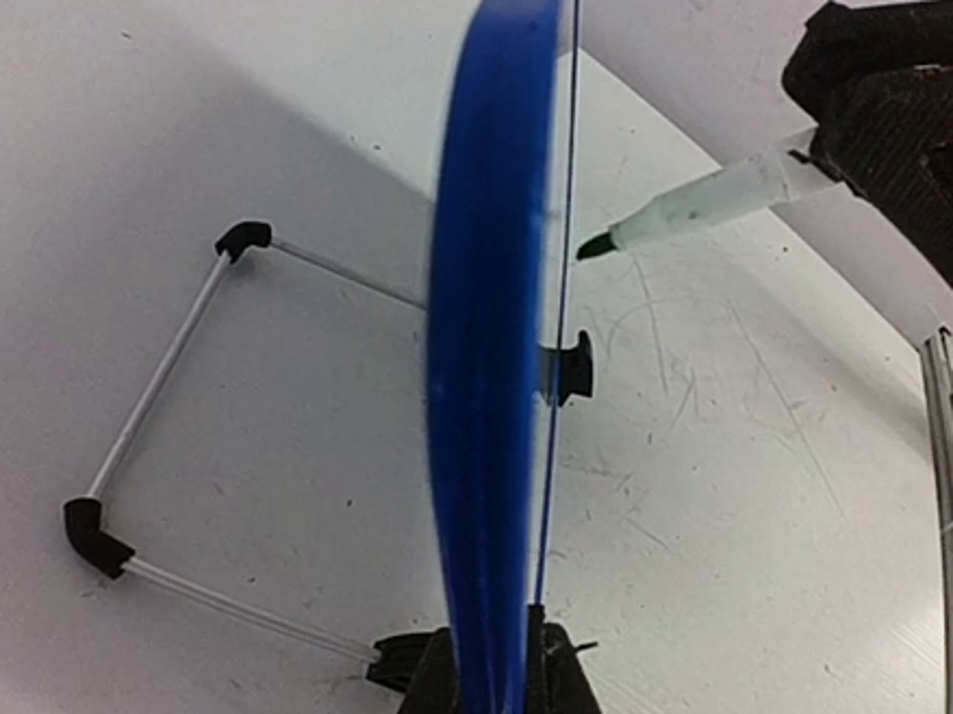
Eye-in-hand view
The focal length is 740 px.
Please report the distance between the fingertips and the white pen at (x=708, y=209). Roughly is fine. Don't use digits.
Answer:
Seven centimetres.
